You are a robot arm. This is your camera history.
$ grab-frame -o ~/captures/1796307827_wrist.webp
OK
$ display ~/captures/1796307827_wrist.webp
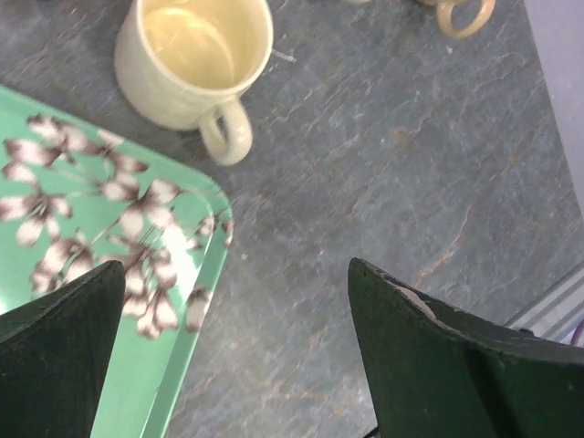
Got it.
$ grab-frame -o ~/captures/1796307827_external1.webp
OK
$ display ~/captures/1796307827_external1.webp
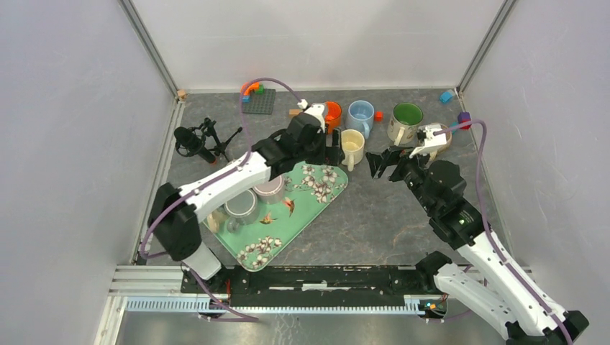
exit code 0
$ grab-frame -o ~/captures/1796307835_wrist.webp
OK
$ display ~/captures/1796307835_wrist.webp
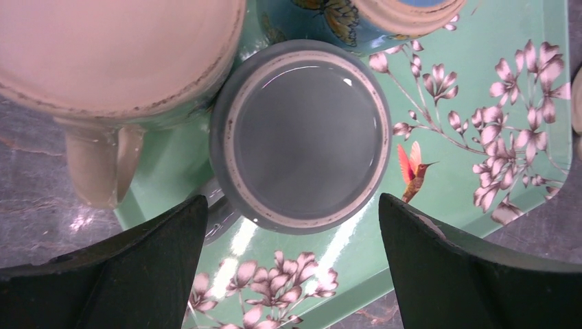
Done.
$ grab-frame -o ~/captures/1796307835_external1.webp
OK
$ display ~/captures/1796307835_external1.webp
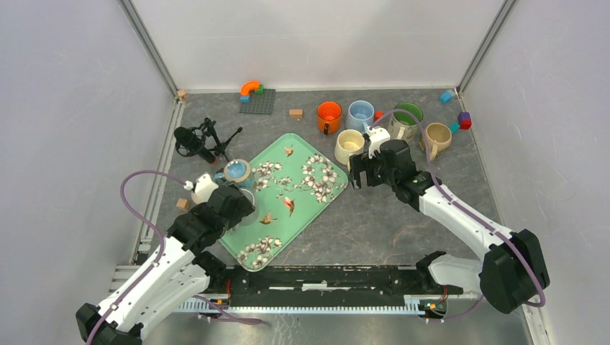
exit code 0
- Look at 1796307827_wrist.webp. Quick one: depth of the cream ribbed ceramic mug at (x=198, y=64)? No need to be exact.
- Around 325 mm.
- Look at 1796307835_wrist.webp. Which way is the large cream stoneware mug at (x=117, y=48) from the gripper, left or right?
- Should be left.
